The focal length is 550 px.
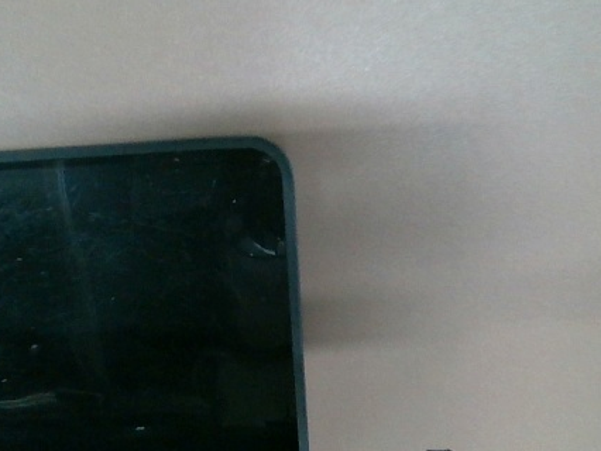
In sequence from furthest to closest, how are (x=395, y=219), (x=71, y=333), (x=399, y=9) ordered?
(x=71, y=333), (x=395, y=219), (x=399, y=9)

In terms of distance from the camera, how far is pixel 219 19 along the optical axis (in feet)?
0.879

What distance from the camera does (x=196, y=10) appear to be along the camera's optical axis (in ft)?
0.877

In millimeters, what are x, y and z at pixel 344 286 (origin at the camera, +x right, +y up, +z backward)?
(24, -34, -296)

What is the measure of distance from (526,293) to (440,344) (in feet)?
0.176

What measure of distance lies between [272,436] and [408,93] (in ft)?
0.681

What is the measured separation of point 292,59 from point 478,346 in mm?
182

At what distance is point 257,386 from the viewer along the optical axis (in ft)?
1.022

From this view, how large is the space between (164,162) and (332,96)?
0.303 ft

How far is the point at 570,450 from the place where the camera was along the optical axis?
1.025 ft

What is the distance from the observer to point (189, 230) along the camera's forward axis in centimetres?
29.3

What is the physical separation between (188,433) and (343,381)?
10.0cm

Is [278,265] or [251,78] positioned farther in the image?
[278,265]

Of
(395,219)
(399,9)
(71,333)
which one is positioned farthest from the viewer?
(71,333)

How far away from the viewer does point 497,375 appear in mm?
304

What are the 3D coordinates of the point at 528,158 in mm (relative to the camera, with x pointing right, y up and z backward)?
(114, 33, -276)

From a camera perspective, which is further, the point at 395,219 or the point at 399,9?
the point at 395,219

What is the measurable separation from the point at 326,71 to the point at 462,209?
9.8cm

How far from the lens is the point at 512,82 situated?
268 millimetres

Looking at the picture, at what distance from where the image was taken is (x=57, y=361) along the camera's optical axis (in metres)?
0.315

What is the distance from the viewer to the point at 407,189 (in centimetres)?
28.2

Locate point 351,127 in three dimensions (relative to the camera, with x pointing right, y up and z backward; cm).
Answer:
(2.6, 4.9, -27.7)

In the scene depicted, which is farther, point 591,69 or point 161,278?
point 161,278
